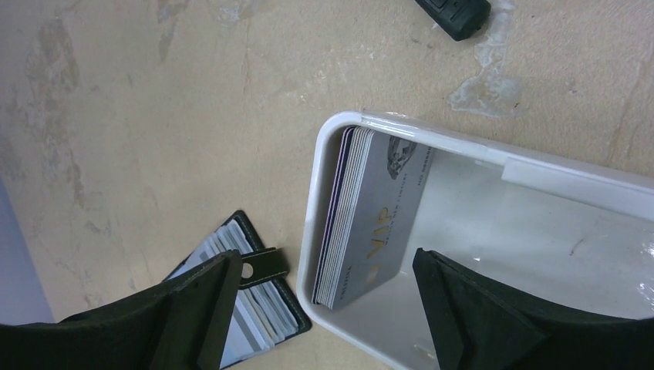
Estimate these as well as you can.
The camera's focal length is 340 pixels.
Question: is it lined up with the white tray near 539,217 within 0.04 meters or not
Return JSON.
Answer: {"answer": false}

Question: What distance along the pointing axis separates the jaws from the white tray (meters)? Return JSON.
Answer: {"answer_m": 0.017}

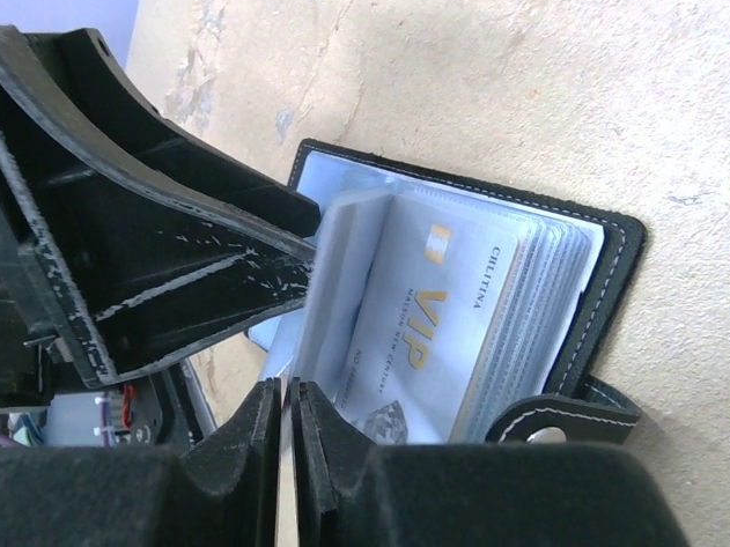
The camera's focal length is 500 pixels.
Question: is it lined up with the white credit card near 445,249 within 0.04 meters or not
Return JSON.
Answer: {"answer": false}

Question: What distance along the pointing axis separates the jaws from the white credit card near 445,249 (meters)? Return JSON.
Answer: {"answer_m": 0.031}

